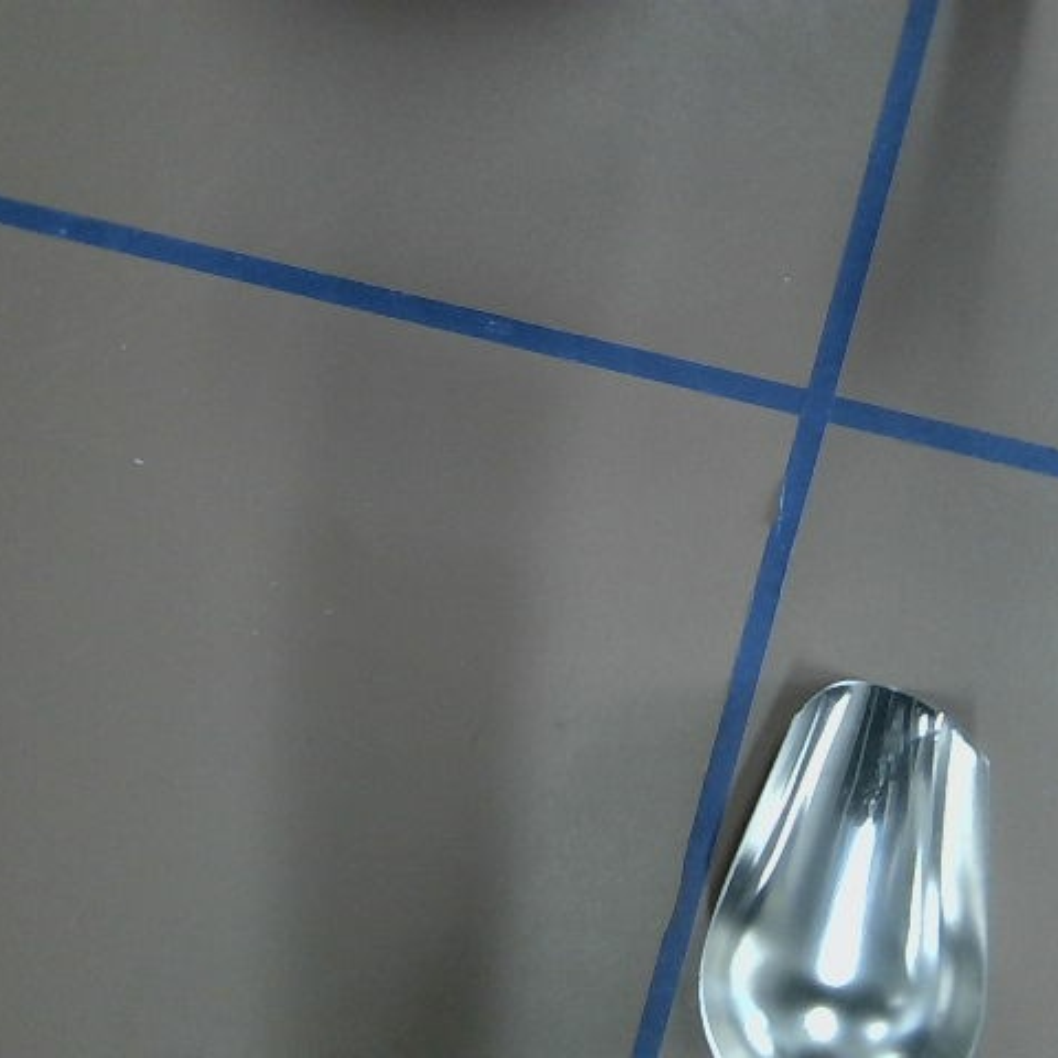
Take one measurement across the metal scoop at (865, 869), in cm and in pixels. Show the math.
True size ≈ 9.2 cm
Endpoints: (730, 869), (986, 869)
Size in the image = 986 − 730 = 256 px
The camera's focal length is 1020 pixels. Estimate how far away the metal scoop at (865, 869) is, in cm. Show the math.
Depth = focal length × true size / size in the image = 1020 × 9.2 / 256 = 36.7 cm
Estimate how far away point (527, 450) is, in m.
0.378
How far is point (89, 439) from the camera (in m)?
0.385
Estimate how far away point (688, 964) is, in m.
0.388
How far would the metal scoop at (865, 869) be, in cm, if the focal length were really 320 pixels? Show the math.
Depth = focal length × true size / size in the image = 320 × 9.2 / 256 = 11.5 cm
